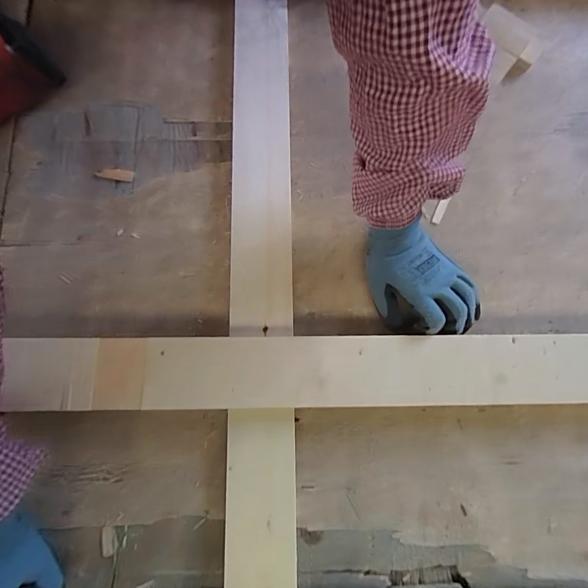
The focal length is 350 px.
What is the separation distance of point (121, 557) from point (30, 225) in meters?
0.38

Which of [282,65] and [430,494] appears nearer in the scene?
[430,494]

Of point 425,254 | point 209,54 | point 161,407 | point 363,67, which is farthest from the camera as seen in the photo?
point 209,54

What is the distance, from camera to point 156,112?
0.45 meters

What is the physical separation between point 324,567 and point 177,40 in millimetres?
655

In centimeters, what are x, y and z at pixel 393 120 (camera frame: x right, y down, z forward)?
(7.5, -13.0, 25.9)

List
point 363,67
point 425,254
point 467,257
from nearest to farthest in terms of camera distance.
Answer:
point 363,67
point 425,254
point 467,257

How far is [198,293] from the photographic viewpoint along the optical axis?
1.334 ft

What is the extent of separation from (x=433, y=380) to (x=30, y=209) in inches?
19.93

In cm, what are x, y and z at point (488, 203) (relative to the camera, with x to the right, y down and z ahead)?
(24.3, -11.3, 43.3)

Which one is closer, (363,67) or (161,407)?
(363,67)

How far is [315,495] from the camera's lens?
363mm

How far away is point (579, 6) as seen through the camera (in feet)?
1.64

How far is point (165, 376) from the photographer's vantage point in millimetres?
349

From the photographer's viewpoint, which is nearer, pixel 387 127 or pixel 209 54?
pixel 387 127

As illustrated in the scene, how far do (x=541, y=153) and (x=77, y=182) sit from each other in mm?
594

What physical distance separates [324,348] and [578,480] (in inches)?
12.18

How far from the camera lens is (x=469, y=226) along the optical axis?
42.6cm

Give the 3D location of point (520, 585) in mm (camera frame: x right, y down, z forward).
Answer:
(228, 293, 348)

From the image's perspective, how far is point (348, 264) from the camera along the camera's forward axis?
41.8 cm

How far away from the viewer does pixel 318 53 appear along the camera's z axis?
470 mm

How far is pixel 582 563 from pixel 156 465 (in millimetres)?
452

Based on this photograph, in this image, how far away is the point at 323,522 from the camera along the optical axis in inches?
14.13
